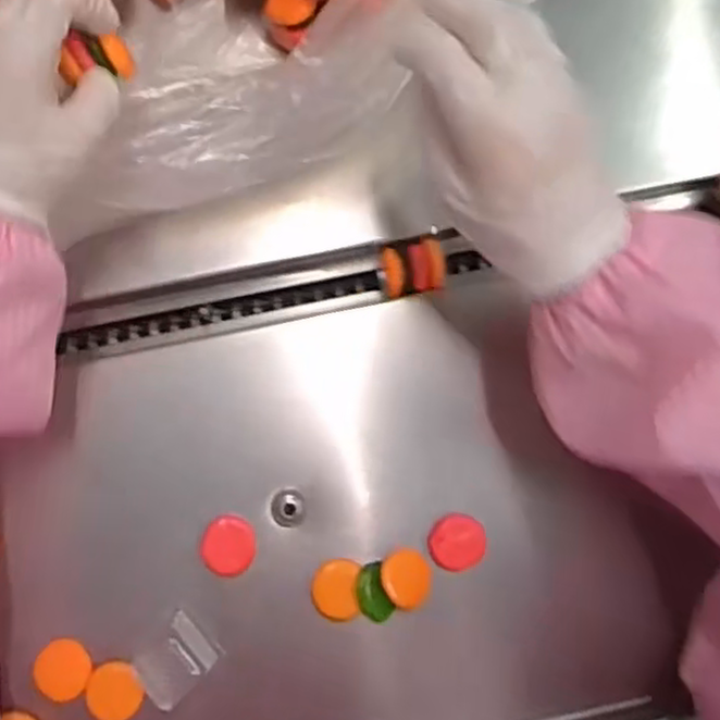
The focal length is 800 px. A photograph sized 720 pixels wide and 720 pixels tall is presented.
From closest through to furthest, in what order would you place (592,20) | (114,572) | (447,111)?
(447,111) → (114,572) → (592,20)

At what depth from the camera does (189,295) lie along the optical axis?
46.5cm

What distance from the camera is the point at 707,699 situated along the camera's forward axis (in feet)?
1.27

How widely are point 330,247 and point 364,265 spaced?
26 mm

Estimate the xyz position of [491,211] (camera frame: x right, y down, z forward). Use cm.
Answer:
(5.3, -6.0, 32.2)

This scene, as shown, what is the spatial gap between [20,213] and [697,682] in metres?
0.37

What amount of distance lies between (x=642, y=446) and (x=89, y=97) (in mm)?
282

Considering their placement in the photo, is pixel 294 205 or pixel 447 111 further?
pixel 294 205

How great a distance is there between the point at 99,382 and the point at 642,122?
3.335 feet

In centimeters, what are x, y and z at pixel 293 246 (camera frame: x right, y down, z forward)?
(-3.9, -6.7, 46.2)

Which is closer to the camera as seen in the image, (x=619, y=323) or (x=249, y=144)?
(x=619, y=323)

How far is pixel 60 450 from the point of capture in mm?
431

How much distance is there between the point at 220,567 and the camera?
420 millimetres

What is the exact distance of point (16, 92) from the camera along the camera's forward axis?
31.8cm

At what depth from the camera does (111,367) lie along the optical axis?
17.37 inches

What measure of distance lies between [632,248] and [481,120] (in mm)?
82

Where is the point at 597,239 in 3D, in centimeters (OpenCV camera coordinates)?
(9.5, -4.9, 32.6)

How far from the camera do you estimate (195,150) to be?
40.5cm

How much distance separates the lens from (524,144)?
0.30 metres

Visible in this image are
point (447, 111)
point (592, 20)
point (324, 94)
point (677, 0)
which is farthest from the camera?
point (592, 20)

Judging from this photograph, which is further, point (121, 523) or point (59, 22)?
point (121, 523)

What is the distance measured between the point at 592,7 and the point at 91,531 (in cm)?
107.5

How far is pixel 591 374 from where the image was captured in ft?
1.11
